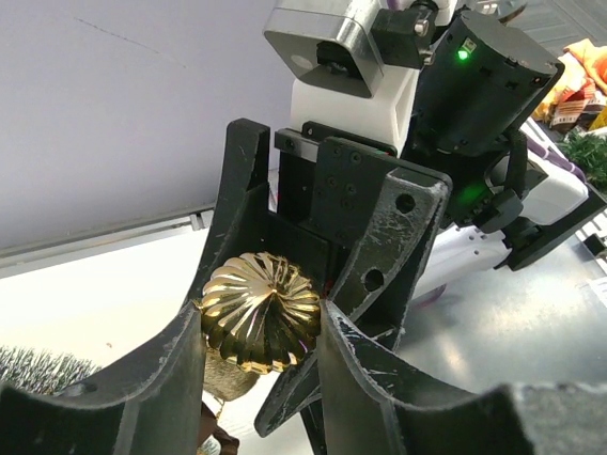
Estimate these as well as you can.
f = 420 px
is the gold fluted ornament at (259, 304) thinner than 6 cm across Yes
Give me the range from the camera to the gold fluted ornament at (259, 304). I need it in centimetres. Tell me briefly. The gold fluted ornament at (259, 304) appears at a camera distance of 12.9 cm.
